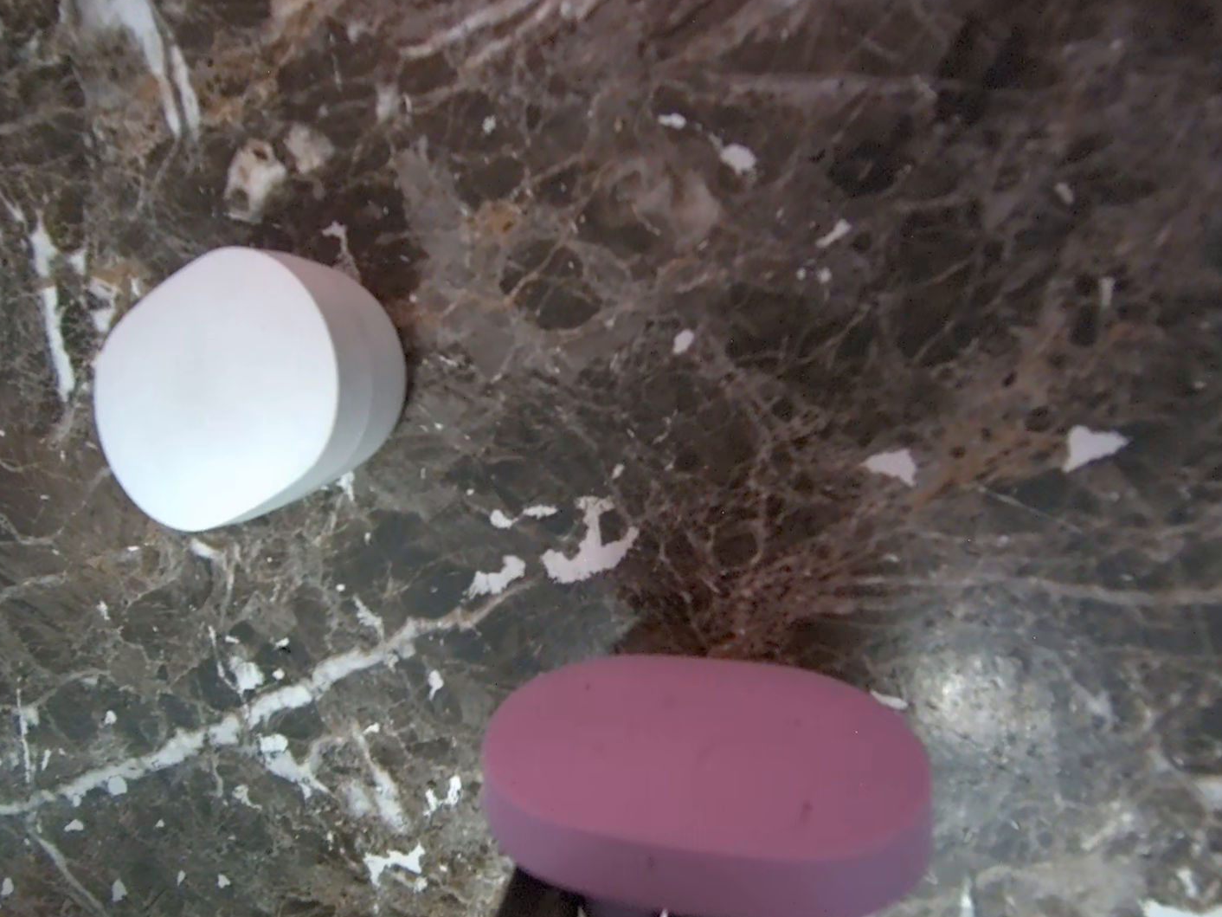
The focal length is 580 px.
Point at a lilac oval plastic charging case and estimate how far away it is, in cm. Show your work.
Location: (701, 789)
Endpoints: (484, 777), (930, 824)
Apparent size = sqrt((930 - 484)^2 + (824 - 777)^2) = 448 px
True size: about 5.2 cm
Distance = focal length * true size / apparent size = 580 * 5.2 / 448 = 6.7 cm
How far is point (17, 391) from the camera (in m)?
0.153
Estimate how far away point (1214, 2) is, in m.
0.078
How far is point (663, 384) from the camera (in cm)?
10.7
